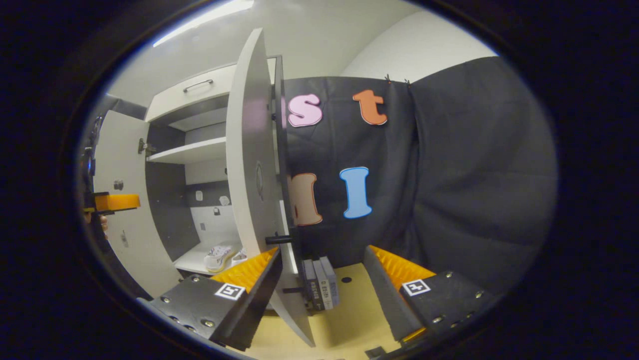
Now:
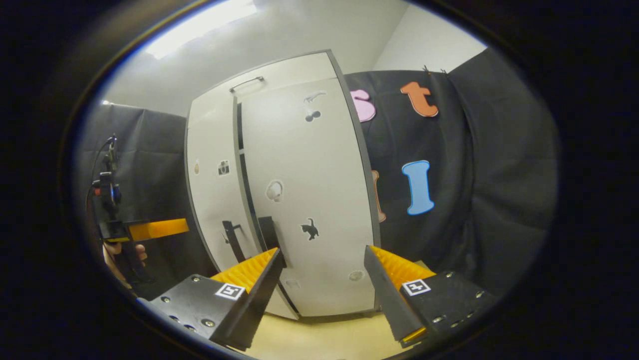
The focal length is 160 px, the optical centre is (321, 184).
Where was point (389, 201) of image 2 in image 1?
[325, 203]
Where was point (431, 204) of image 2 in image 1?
[369, 209]
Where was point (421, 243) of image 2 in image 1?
[359, 246]
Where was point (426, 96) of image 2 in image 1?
[378, 104]
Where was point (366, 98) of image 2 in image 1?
[316, 103]
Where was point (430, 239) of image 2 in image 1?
[368, 243]
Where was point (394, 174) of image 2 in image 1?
[331, 178]
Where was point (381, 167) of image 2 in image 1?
[318, 170]
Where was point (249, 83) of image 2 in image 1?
[200, 85]
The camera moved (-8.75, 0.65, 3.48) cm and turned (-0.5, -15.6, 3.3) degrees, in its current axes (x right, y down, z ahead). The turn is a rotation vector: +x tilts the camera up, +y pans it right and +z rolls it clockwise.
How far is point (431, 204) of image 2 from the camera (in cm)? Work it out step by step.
Match in image 1: (369, 209)
Lens distortion: too large to triangulate
Depth ≈ 61.3 cm
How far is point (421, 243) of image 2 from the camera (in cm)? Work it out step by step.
Match in image 1: (359, 246)
Lens distortion: too large to triangulate
Depth ≈ 64.0 cm
